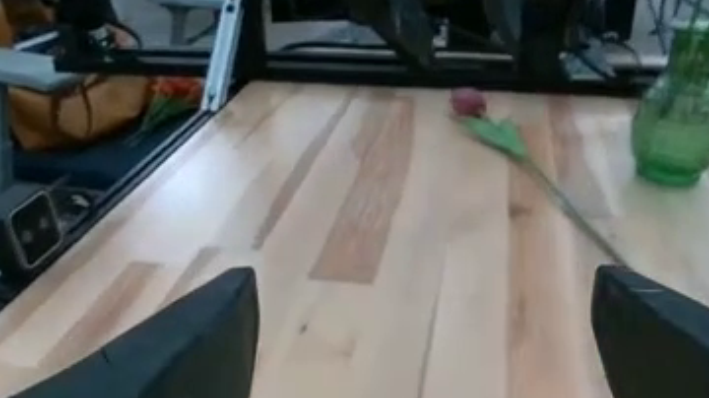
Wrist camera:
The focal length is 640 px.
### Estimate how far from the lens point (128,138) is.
The depth is 1.433m.

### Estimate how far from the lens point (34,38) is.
The depth is 1.442m.

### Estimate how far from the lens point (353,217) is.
The depth is 0.513m.

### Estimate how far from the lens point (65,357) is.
The depth is 0.378m.

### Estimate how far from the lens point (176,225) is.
The depth is 0.512m.

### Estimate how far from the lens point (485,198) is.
The depth is 0.537m.

